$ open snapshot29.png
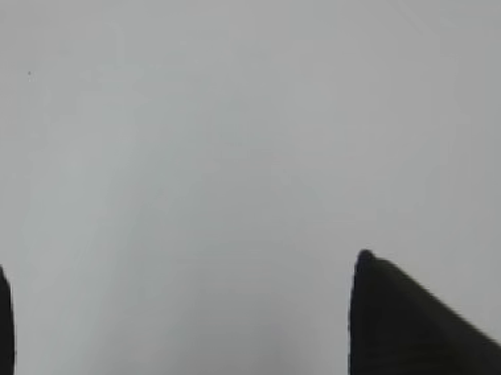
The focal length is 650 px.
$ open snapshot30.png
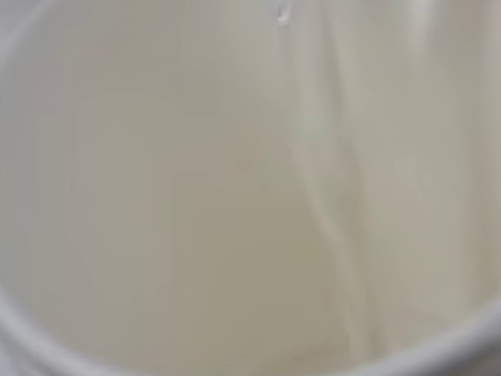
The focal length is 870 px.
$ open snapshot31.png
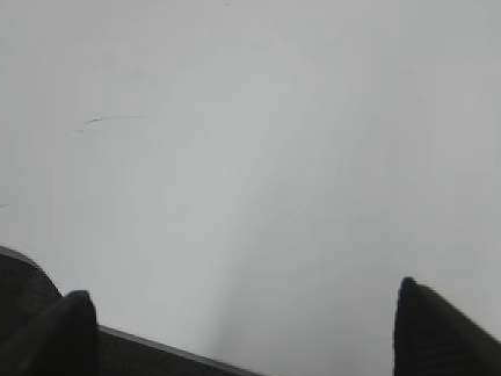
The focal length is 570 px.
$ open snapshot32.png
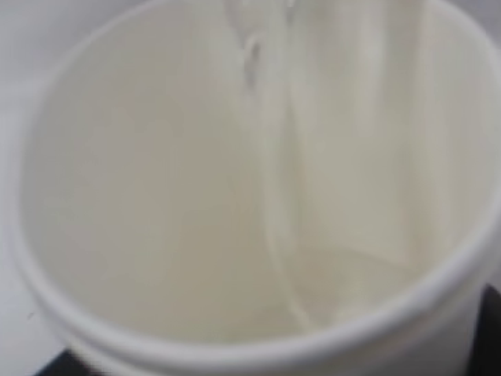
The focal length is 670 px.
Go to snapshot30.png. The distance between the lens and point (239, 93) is 126 mm.
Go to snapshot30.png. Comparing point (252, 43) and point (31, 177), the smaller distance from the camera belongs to point (31, 177).
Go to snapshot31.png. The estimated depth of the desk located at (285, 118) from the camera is 373 mm.
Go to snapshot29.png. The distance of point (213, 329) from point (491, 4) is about 365 mm.
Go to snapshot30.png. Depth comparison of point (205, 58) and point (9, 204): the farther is point (205, 58).
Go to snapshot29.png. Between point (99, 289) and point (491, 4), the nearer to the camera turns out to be point (99, 289).
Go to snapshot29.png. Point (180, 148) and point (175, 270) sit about 84 mm from each other.
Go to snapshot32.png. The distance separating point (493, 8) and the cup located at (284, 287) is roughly 166 mm.
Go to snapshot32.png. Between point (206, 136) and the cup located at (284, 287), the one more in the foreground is point (206, 136).
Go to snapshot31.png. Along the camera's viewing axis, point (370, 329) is 308 mm out.
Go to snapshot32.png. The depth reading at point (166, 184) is 123 mm.
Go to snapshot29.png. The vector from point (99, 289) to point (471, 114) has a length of 280 mm.
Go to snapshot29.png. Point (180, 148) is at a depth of 398 mm.
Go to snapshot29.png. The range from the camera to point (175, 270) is 350 mm.
